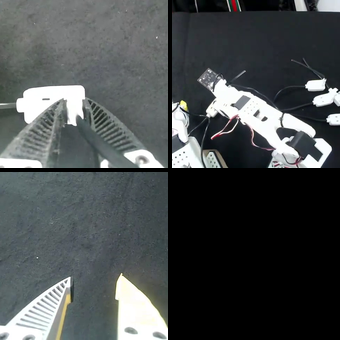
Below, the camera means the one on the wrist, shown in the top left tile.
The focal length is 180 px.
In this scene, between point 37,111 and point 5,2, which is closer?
point 37,111

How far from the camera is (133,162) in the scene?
0.248 ft

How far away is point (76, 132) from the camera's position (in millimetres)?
157

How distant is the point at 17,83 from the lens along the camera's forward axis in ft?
0.522

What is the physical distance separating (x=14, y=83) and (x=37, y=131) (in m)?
0.079

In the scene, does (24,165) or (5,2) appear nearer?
(24,165)

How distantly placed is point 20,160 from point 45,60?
10.2 cm

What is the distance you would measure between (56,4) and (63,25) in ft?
0.069

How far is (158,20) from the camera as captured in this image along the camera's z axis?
167 millimetres

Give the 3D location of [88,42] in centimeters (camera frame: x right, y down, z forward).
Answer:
(0.4, -3.9, 16.3)

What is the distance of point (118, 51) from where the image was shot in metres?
0.163

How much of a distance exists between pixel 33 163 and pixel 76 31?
0.401 ft

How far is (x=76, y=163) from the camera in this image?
15.5 centimetres

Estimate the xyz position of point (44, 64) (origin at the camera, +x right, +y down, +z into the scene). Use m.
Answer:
(-0.036, -0.018, 0.161)

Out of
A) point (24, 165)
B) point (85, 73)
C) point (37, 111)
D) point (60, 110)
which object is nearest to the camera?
point (24, 165)

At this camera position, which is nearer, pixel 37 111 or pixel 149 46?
pixel 37 111

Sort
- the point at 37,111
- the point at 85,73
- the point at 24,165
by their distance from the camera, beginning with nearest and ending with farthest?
the point at 24,165 → the point at 37,111 → the point at 85,73

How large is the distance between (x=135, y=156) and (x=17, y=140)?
56mm

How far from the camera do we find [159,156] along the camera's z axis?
0.516 feet

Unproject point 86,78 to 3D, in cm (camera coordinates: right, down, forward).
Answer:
(0.2, -0.5, 16.1)

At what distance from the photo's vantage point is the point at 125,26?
0.166 metres

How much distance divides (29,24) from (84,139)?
0.381 ft

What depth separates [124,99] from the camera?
0.526 feet
